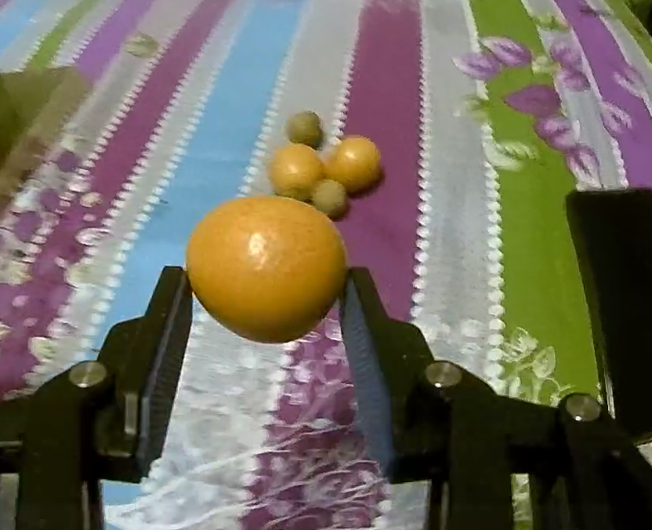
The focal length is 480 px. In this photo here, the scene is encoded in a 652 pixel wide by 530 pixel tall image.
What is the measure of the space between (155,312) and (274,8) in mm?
454

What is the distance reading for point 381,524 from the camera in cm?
20.6

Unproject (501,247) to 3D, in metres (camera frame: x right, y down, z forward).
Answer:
(0.106, -0.007, 0.276)

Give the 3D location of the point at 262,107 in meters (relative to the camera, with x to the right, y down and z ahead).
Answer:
(-0.049, -0.125, 0.366)

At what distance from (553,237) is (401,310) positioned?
10.6cm

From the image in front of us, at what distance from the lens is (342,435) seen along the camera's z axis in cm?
23.2

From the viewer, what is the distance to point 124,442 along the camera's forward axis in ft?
0.234

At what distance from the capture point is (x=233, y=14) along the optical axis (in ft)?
1.486

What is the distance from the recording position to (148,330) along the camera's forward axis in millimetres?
93

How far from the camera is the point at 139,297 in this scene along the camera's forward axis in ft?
0.915

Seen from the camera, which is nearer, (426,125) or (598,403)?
(598,403)

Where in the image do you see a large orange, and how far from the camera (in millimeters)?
(266, 268), 106 millimeters

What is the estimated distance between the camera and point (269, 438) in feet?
0.761

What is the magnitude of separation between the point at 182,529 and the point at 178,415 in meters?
0.063

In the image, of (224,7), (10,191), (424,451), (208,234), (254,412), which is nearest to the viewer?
(424,451)

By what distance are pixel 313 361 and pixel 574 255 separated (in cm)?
16.5

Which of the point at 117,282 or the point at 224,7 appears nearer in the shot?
the point at 117,282

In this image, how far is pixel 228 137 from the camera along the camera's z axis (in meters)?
0.350
